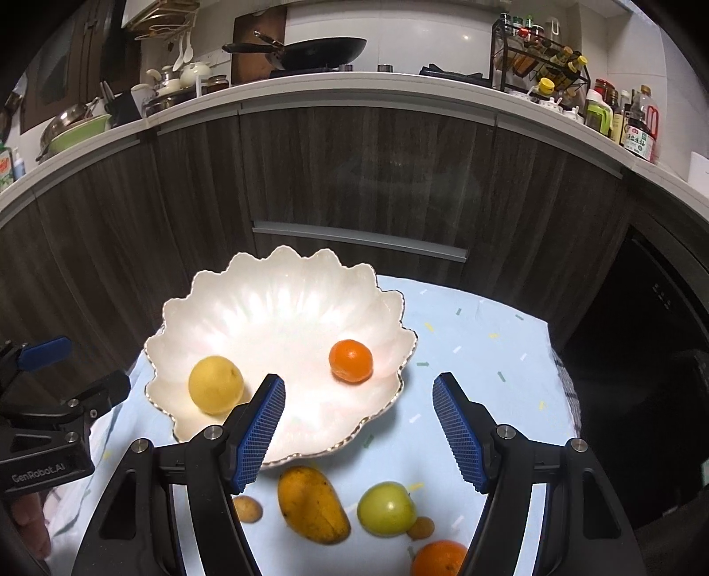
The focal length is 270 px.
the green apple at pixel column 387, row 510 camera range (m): 0.157
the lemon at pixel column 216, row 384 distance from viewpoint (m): 0.215
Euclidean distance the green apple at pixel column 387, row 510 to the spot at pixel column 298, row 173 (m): 0.656
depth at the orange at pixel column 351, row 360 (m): 0.265
